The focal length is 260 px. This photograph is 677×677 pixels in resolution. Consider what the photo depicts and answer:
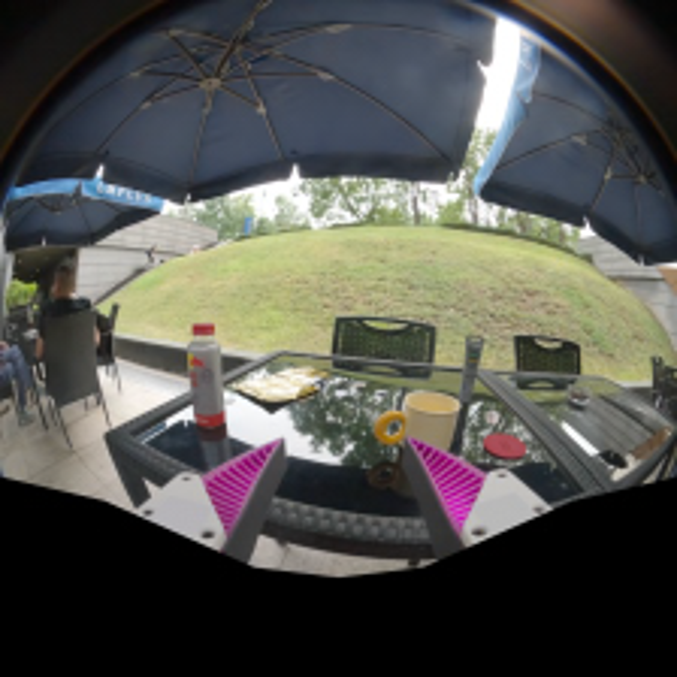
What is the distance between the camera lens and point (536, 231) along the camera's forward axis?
4035mm

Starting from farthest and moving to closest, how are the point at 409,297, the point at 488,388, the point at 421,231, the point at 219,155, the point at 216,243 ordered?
the point at 216,243
the point at 421,231
the point at 409,297
the point at 219,155
the point at 488,388

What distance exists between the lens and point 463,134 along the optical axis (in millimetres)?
1021

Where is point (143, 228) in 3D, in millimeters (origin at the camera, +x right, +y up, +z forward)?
(-5280, 2969, 5157)

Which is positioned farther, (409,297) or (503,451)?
(409,297)

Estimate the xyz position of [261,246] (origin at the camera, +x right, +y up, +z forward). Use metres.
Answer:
(-1.643, 1.947, 5.219)

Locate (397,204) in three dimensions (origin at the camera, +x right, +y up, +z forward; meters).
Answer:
(1.142, 2.617, 4.612)

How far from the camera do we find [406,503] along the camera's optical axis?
0.854ft

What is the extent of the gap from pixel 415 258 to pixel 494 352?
2.294 m

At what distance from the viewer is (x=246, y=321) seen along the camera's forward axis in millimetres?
3693

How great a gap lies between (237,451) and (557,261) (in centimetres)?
653.3

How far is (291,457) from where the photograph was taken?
0.351 meters

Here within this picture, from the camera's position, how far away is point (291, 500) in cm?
26.1

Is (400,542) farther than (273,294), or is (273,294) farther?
(273,294)

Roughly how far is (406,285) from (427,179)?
2387 millimetres

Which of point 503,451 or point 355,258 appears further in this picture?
point 355,258

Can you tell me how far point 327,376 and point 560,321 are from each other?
169.78 inches

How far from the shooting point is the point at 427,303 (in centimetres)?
361.6

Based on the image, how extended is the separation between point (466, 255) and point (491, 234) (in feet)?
4.010

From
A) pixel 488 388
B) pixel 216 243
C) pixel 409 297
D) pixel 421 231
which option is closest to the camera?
pixel 488 388

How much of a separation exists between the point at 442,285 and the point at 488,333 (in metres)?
1.132

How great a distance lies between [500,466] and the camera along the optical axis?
0.314 meters

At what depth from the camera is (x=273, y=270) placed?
4.536 m
